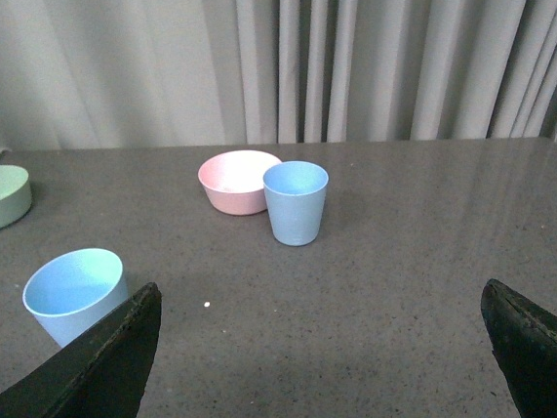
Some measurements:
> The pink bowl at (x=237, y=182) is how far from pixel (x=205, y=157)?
Somewhere around 4.7 inches.
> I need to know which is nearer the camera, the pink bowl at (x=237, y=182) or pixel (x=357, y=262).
It looks like pixel (x=357, y=262) is nearer.
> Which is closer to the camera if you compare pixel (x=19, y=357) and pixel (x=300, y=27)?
Pixel (x=19, y=357) is the nearer one.
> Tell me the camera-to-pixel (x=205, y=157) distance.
Roughly 27.0 inches.
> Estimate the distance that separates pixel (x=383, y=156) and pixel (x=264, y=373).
~17.8 inches
